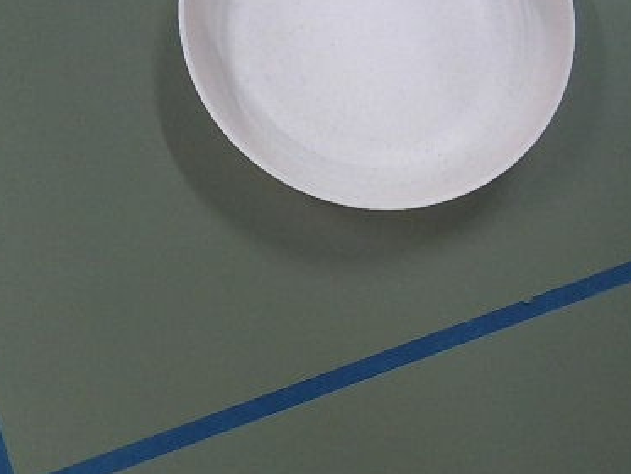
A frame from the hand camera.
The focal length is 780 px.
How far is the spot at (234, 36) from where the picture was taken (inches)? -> 15.9 inches
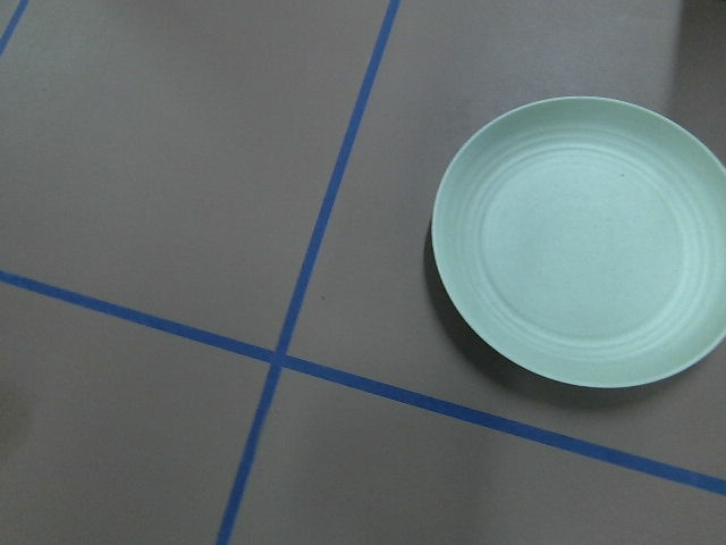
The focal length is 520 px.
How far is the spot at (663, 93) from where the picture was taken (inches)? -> 17.3 inches
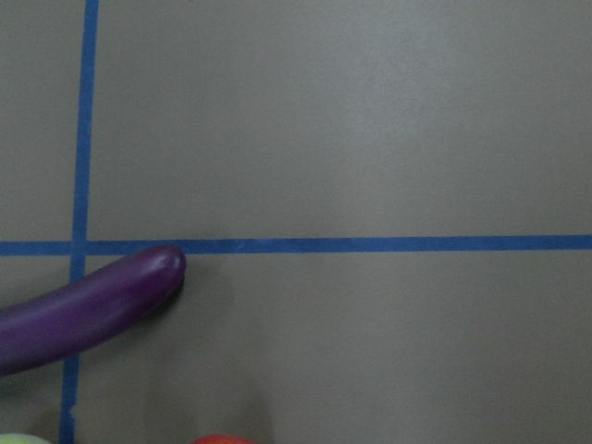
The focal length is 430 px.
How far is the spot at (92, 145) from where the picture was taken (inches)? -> 12.1 inches
